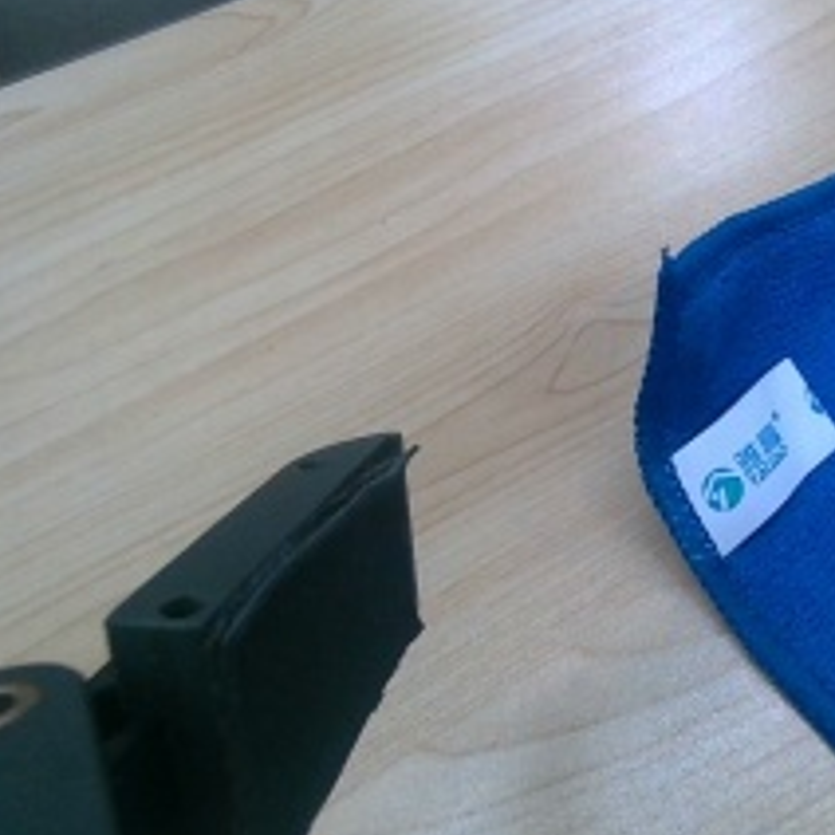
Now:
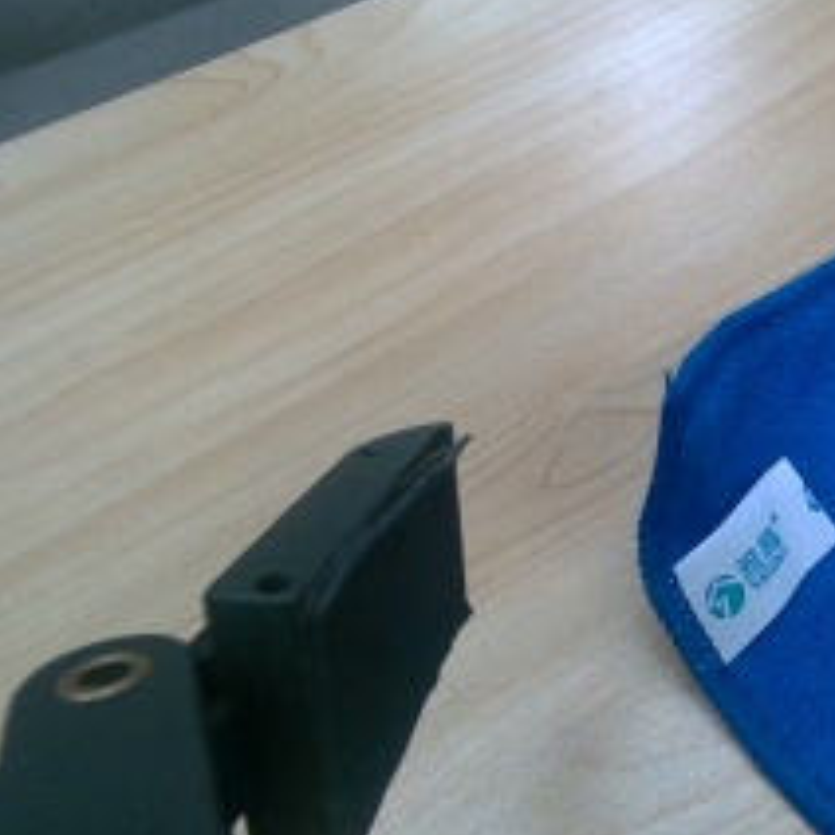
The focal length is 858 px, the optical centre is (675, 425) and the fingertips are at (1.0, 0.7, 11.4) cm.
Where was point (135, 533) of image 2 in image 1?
[154, 428]
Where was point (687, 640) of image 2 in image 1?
[683, 530]
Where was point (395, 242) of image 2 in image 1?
[414, 164]
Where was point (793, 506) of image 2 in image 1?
[795, 406]
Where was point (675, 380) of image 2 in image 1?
[674, 258]
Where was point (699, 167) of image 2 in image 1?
[715, 95]
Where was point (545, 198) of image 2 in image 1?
[563, 123]
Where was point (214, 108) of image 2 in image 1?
[244, 41]
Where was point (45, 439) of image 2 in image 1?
[72, 341]
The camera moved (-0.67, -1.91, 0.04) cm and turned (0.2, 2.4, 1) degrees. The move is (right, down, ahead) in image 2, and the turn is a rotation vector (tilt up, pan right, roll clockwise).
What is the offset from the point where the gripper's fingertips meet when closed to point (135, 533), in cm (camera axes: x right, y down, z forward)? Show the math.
Match in image 1: (154, 428)
Lens distortion: small
With the camera's turn undone = (154, 428) rotated by (-0.2, -2.4, -1) degrees = (104, 441)
Disparity in y = 441 - 533 = -92 px
Pixels from centre = 441 - 425 = 16 px
Depth = (focal length * move down - pixels from centre * move ahead) / disparity = (858 * (-1.91) - 16 * 0.04) / (-92) = (-1638.78 - 0.64) / (-92) = -1639.42 / (-92) = 17.8 cm
Right of the camera = (x - centre x) * depth / focal length = (135 - 675) * 17.8 / 858 = -11.2 cm
Down from the camera = (y - centre y) * depth / focal length = (533 - 425) * 17.8 / 858 = 2.2 cm
Offset = (right, down, depth) - fingertips = (-11.2, 2.2, 17.8) - (1.0, 0.7, 11.4) = (-12.2, 1.5, 6.4) cm
Is that point where the fingertips would close? no
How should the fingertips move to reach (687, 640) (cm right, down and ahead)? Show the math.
Match in image 1: (683, 530)
Lens distortion: small
With the camera's turn undone = (683, 530) rotated by (-0.2, -2.4, -1) degrees = (649, 533)
Disparity in y = 533 - 640 = -107 px
Pixels from centre = 533 - 425 = 108 px
Depth = (focal length * move down - pixels from centre * move ahead) / disparity = (858 * (-1.91) - 108 * 0.04) / (-107) = (-1638.78 - 4.32) / (-107) = -1643.1 / (-107) = 15.4 cm
Right of the camera = (x - centre x) * depth / focal length = (687 - 675) * 15.4 / 858 = 0.2 cm
Down from the camera = (y - centre y) * depth / focal length = (640 - 425) * 15.4 / 858 = 3.9 cm
Offset = (right, down, depth) - fingertips = (0.2, 3.9, 15.4) - (1.0, 0.7, 11.4) = (-0.8, 3.2, 4.0) cm
Is that point where the fingertips would close? no
